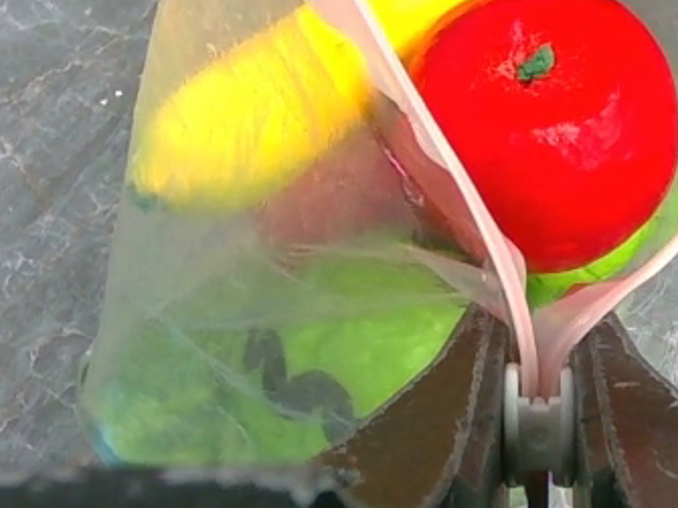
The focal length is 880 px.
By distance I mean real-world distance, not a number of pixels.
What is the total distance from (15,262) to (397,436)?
35.3 cm

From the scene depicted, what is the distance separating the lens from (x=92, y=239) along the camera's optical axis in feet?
1.365

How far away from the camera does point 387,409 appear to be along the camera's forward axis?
97mm

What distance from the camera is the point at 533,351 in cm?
11.5

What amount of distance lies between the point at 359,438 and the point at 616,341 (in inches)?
1.67

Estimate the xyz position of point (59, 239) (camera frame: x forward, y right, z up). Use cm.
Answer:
(41.6, -11.6, 0.7)

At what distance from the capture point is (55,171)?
0.423m

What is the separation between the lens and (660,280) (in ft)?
1.345

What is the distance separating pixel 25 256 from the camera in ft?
1.358

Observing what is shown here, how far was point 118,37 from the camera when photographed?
44.0 centimetres

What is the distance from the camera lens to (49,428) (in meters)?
0.397

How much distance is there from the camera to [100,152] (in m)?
0.426

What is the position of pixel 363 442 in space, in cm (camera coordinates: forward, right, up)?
(8.9, 0.3, -1.8)

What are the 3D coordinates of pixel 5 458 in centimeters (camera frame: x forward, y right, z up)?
(39.4, -12.8, -8.0)
